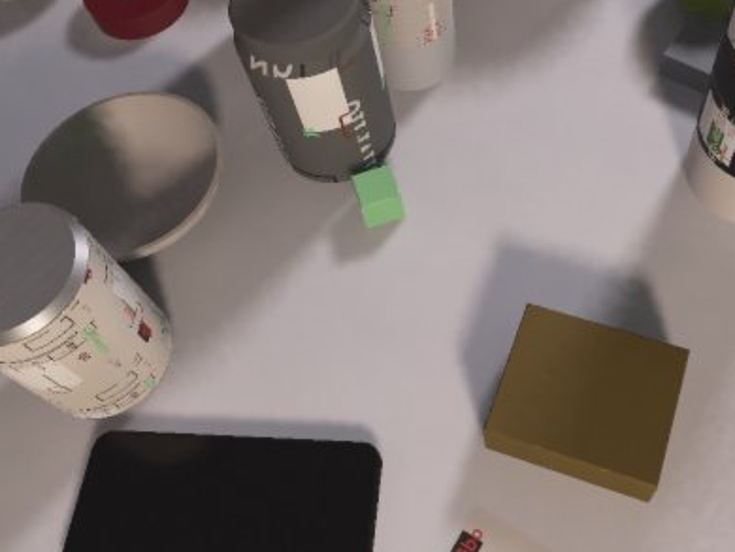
**Question:** Kindly provide the distance between pixel (622,308) and the block located at (690,57). I need it in inches.
**Answer:** 6.8

**Question:** how much behind pixel (23,206) is the block located at (690,57)
I need it in inches.
**Answer:** 3.5

**Question:** Pixel (53,166) is less than 30 inches from camera, true?
**Answer:** Yes

**Question:** Give me the range from the camera to pixel (705,539). I need it in inches.
**Answer:** 14.8

**Question:** How far is pixel (34,353) from me, looking through this camera? I need it in inches.
**Answer:** 14.9

**Question:** camera to pixel (622,308) distance pls
I need it in inches.
**Answer:** 17.2

